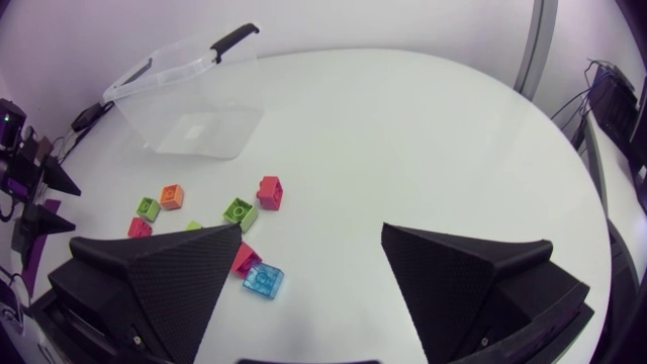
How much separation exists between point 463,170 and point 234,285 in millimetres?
343

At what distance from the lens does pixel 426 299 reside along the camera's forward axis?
6.3cm

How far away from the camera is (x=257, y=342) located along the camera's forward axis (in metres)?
0.182

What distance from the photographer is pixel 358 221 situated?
263mm

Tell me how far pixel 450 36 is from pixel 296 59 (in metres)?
0.496

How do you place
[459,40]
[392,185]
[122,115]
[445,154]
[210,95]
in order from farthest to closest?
[122,115] > [459,40] > [445,154] > [392,185] > [210,95]

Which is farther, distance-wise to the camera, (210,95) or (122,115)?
(122,115)

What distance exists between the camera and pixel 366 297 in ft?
0.671

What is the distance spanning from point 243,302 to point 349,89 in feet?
1.391

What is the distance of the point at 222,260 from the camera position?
0.267 feet

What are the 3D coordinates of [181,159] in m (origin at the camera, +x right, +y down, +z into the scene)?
(-0.249, -0.021, 0.380)

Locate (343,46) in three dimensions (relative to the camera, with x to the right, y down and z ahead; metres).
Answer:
(0.088, -0.380, 0.626)

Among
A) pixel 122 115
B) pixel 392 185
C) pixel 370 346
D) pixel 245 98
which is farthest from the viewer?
pixel 122 115

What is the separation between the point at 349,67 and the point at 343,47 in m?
0.156

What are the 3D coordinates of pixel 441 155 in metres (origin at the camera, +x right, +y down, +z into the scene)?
(0.193, -0.023, 0.312)

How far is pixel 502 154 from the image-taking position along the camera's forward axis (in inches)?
11.62

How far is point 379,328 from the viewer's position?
0.181 m

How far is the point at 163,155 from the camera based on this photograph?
15.73 inches

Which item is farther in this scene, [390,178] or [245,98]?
[245,98]

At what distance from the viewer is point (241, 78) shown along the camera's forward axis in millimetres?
325

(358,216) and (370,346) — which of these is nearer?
(370,346)

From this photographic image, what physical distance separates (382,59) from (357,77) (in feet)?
0.450

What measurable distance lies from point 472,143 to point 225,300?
42.5 cm
